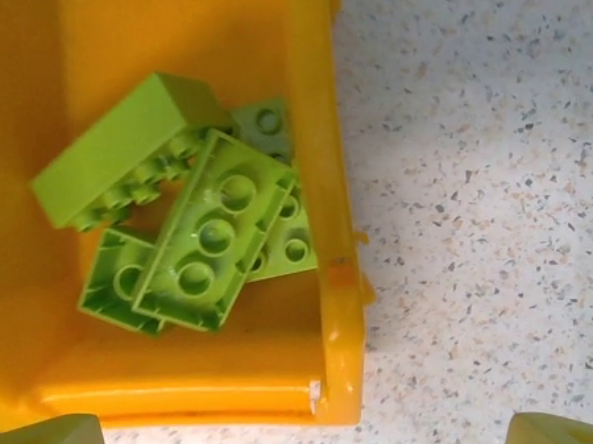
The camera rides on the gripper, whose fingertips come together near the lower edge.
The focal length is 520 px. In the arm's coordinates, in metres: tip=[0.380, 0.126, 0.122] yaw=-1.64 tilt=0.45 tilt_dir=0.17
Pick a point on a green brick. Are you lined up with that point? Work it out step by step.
Green brick: at (142, 144)
Where the gripper would land: (322, 374)
Offset right in the image ≈ -0.056 m
Offset up in the image ≈ 0.066 m
Image right, in the arm's axes = (cos(yaw), sin(yaw)) = (cos(-1.64), sin(-1.64)) = (-0.069, -0.998)
Image up, in the arm's axes = (-sin(yaw), cos(yaw)) = (0.998, -0.069)
Move = offset right × image right + offset up × image up = -0.056 × (-0.069, -0.998) + 0.066 × (0.998, -0.069) = (0.070, 0.051) m
Target = tip + move = (0.380, 0.126) + (0.070, 0.051) = (0.450, 0.177) m
Length of the move = √(0.070² + 0.051²) = 0.087 m
Lined up (within 0.02 m)? 0.087 ≥ 0.02, so no
